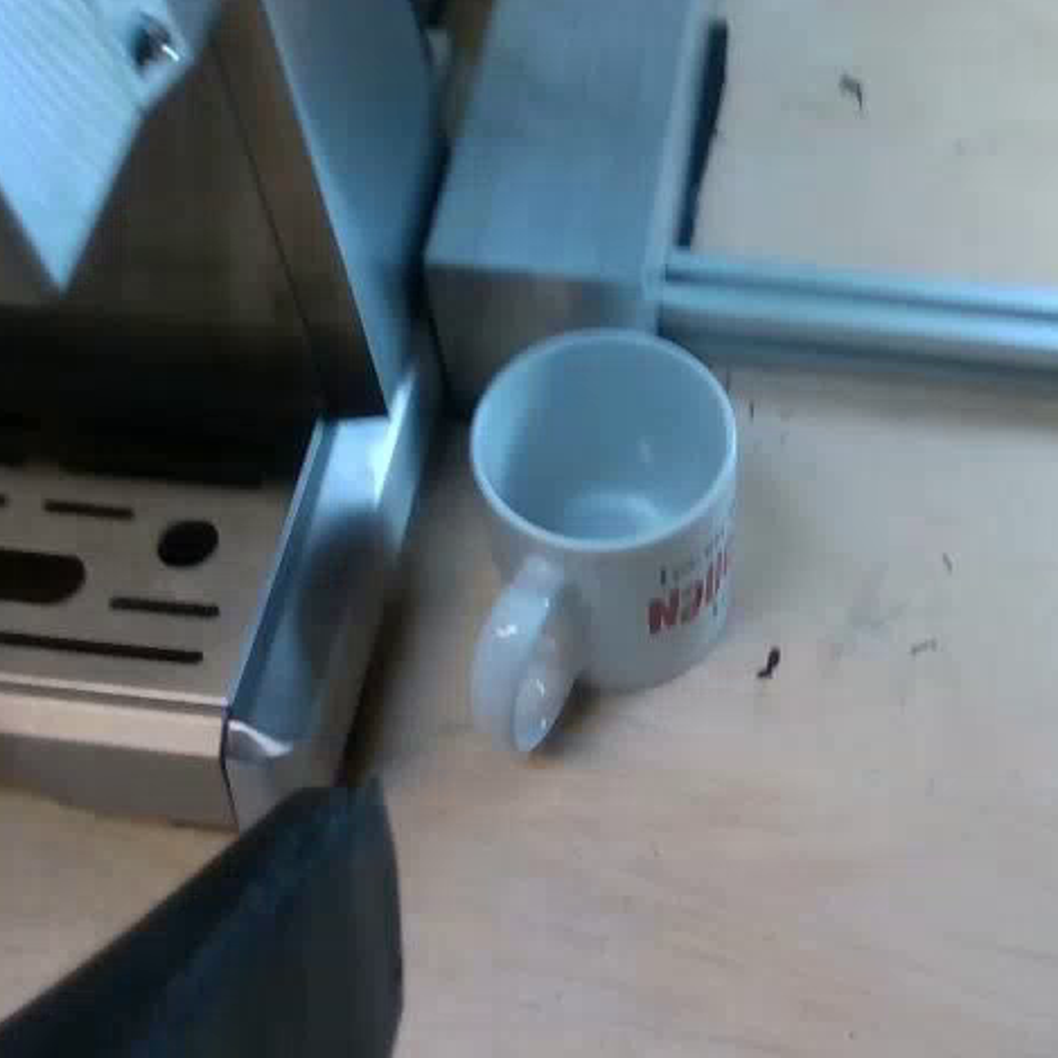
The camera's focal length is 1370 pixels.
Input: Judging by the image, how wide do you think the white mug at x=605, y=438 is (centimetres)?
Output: 7.6
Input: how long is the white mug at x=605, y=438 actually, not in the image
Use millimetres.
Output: 121
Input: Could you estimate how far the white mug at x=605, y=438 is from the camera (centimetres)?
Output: 46.9
